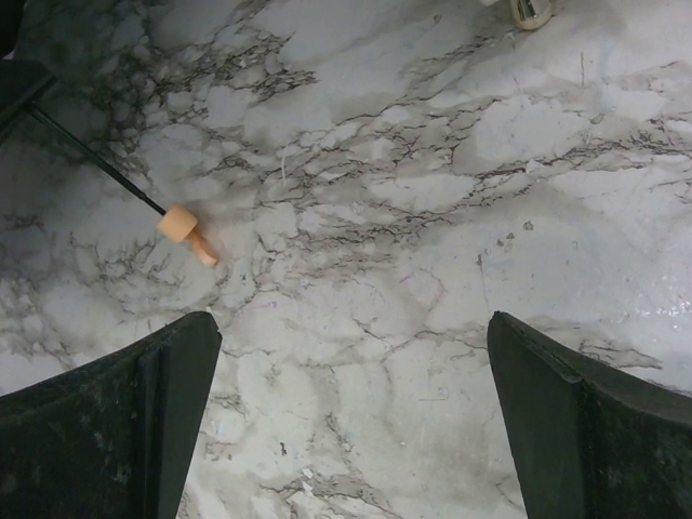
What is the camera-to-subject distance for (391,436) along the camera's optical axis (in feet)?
0.989

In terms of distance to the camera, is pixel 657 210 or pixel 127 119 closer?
pixel 657 210

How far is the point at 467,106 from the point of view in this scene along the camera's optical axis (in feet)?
1.011

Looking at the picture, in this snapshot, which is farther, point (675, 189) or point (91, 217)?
point (91, 217)

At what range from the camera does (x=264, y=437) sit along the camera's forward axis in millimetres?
353

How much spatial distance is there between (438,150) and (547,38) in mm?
95

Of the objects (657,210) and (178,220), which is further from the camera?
(178,220)

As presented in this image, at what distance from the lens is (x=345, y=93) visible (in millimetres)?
363

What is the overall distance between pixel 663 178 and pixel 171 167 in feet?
1.321

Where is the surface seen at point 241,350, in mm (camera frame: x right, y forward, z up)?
(-83, 378, -73)

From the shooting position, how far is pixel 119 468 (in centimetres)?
9.3

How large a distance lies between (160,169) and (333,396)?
0.287 meters

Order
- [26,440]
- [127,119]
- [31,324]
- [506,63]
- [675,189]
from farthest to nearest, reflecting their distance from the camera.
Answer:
[31,324], [127,119], [506,63], [675,189], [26,440]

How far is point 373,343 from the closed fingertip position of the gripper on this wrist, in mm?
174

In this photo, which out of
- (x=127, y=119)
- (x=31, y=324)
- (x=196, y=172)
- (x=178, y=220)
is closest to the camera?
(x=178, y=220)

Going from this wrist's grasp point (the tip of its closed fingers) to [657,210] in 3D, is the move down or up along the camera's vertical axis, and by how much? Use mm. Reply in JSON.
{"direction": "up", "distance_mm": 46}

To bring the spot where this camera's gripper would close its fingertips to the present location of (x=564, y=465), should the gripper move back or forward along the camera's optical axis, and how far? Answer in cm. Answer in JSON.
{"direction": "back", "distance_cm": 6.1}

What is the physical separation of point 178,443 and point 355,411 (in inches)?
8.29

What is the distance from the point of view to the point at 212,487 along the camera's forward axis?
0.373 m

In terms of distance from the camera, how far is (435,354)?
0.967 feet

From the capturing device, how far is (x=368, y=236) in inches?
13.10

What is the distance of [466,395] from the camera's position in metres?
0.280

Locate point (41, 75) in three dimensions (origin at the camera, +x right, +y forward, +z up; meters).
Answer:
(-0.220, 0.347, 0.134)

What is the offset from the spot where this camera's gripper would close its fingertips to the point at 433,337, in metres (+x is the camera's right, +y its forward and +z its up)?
(0.054, 0.148, -0.030)

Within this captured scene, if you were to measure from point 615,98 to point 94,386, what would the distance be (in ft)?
0.950

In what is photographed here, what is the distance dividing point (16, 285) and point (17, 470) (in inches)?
24.25

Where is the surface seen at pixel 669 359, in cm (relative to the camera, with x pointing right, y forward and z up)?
(16.5, 22.9, -5.1)
